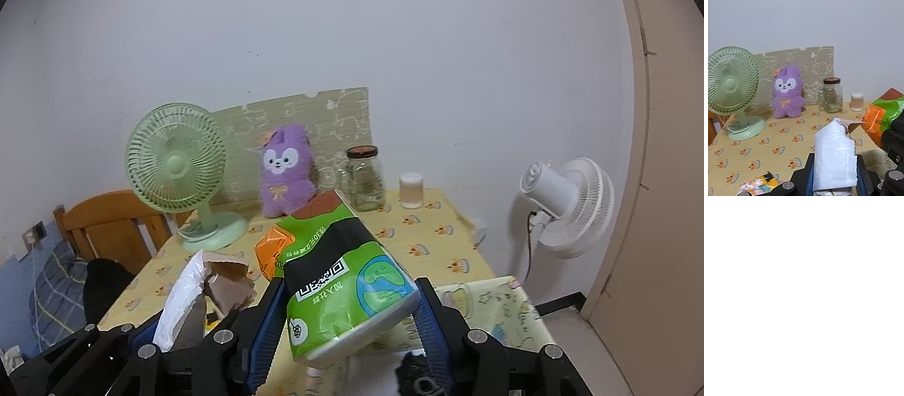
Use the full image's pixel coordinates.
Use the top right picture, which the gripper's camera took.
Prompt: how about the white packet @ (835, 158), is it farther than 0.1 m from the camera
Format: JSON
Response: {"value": false}

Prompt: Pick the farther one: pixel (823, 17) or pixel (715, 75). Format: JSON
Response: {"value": "pixel (823, 17)"}

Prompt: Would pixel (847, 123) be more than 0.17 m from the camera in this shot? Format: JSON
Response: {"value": false}

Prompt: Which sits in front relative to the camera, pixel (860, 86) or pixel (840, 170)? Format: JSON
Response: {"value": "pixel (840, 170)"}

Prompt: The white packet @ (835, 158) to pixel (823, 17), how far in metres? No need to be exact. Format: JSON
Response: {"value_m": 0.67}

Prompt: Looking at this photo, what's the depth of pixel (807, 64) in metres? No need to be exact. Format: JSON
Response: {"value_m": 0.68}

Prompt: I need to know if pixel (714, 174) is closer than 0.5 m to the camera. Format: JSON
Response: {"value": true}

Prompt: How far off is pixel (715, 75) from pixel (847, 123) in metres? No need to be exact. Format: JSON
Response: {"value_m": 0.42}

